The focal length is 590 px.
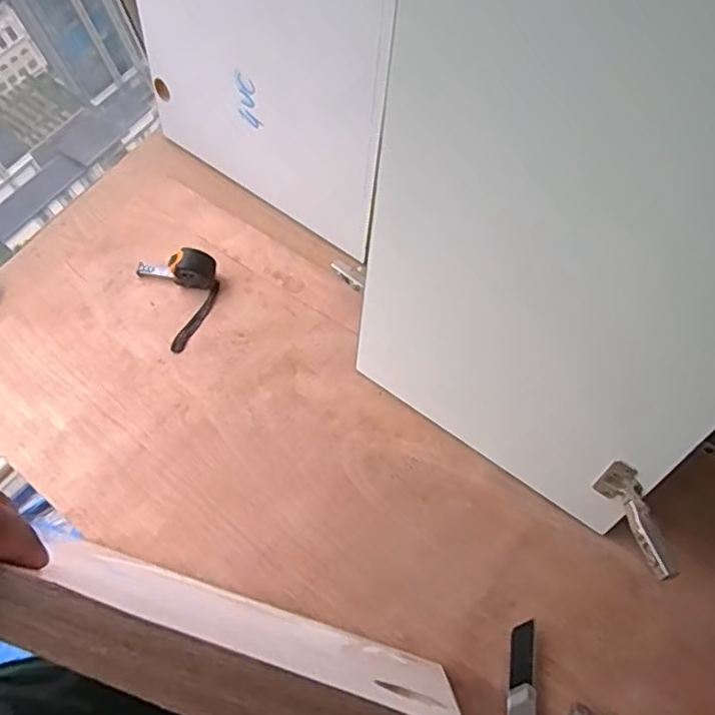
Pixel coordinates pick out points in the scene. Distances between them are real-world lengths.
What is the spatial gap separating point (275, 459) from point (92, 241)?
18.18 inches

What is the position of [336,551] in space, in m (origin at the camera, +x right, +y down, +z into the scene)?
(-0.023, 0.219, 0.670)

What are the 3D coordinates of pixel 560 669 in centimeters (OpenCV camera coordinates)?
(20.4, 31.4, 59.7)

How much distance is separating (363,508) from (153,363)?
0.34 meters

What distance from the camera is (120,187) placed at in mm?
938

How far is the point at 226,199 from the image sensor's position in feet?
2.95

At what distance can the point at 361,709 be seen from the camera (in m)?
0.20

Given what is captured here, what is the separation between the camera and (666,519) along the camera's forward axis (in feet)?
2.18

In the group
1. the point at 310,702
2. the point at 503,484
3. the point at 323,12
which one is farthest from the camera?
the point at 323,12

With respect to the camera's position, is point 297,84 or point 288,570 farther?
point 297,84

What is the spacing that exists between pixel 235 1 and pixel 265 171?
24.2 centimetres

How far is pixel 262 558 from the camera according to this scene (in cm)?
67.0

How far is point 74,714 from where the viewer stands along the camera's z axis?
27.1 cm

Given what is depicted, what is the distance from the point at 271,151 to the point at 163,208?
0.641ft

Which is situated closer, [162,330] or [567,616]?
[567,616]

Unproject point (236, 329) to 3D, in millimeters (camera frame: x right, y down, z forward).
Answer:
(-165, -38, 811)

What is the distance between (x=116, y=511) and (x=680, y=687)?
631 millimetres

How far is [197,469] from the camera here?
723 mm

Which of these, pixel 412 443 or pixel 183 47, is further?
pixel 183 47

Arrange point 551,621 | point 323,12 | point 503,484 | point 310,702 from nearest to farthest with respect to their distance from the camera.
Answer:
point 310,702
point 551,621
point 503,484
point 323,12

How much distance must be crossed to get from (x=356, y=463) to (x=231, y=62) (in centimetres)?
61.6

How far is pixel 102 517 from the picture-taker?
707mm

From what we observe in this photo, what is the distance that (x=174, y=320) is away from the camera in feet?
2.69
